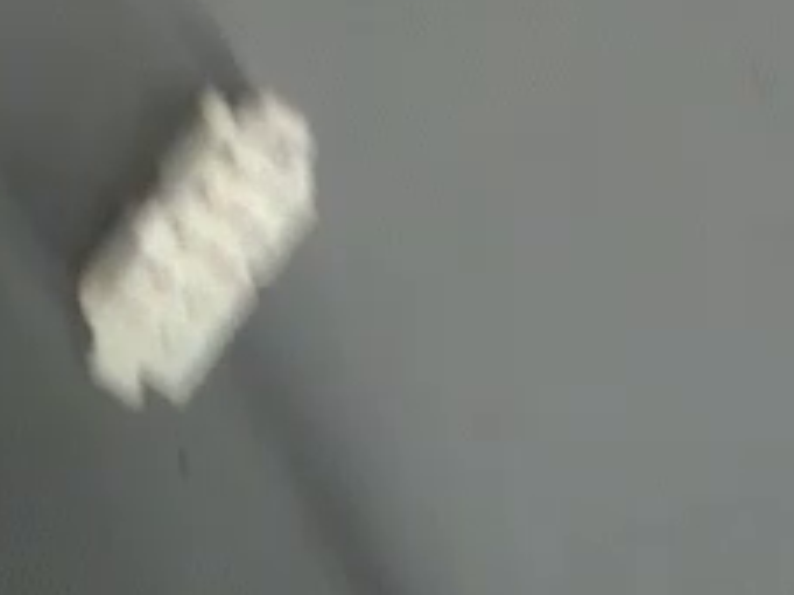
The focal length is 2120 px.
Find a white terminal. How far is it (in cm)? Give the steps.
Pixel: (169, 292)
Edges: (102, 387), (292, 110)
Apparent span = sqrt((292 - 102)**2 + (387 - 110)**2) = 336 px
Actual span ~ 3.4 cm
Depth = focal length * actual span / apparent span = 2120 * 3.4 / 336 = 21.5 cm
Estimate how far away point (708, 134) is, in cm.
22.6
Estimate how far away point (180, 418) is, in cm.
22.6
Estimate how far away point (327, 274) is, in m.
0.224
